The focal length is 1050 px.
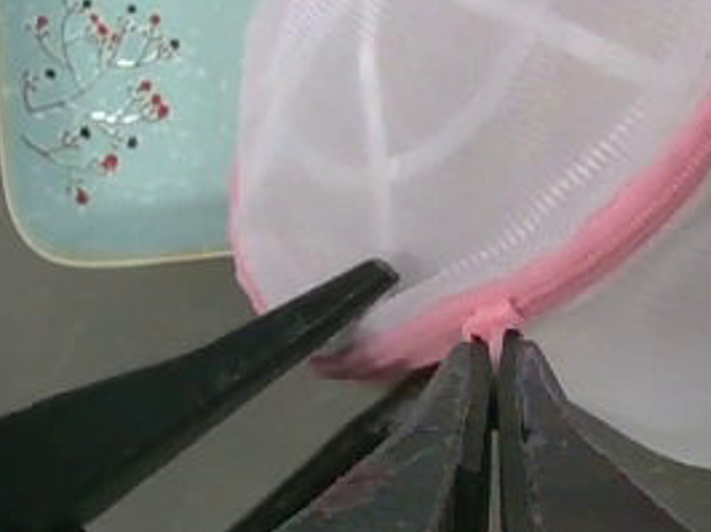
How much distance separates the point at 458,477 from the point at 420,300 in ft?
0.271

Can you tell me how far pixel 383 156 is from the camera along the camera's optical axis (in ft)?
0.627

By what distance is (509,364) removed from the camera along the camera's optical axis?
0.131m

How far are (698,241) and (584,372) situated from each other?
3.5 cm

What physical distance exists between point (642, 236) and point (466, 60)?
4.7cm

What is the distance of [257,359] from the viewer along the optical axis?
17.3cm

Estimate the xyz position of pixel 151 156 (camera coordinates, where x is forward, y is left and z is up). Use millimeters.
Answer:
(383, 70, 39)

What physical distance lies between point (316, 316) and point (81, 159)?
0.238 metres

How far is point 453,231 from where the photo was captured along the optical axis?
0.583ft

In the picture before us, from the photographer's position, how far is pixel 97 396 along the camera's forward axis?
16.3cm

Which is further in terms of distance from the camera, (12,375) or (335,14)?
(12,375)

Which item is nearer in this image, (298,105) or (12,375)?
(298,105)

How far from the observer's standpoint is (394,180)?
7.43 inches

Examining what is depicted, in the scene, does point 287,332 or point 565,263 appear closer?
point 565,263

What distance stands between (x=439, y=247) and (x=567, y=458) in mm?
84

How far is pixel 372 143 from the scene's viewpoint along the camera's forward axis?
7.61 inches

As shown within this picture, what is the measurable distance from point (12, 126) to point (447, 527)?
0.339m

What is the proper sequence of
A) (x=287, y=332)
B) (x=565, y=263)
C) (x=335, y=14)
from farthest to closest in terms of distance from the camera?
(x=335, y=14), (x=287, y=332), (x=565, y=263)

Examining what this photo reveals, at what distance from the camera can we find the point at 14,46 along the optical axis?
0.392 m

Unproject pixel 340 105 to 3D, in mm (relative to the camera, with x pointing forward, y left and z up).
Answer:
(201, 2, 31)

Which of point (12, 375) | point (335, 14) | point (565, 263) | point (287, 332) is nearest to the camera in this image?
point (565, 263)

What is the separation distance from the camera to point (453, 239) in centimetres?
17.7

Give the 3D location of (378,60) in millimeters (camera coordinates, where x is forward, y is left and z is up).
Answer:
(194, -5, 38)
